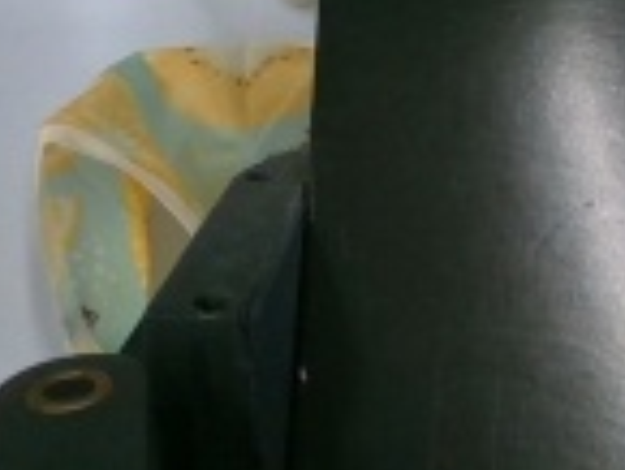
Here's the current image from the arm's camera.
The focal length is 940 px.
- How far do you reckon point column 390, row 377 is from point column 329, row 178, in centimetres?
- ~2.0 cm
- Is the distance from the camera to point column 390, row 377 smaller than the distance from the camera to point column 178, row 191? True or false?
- true
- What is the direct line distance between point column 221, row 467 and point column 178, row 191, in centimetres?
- ~12.1 cm
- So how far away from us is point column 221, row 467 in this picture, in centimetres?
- ~7.7 cm
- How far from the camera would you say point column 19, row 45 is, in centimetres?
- ~24.3 cm
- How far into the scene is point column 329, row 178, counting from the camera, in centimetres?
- ~9.2 cm
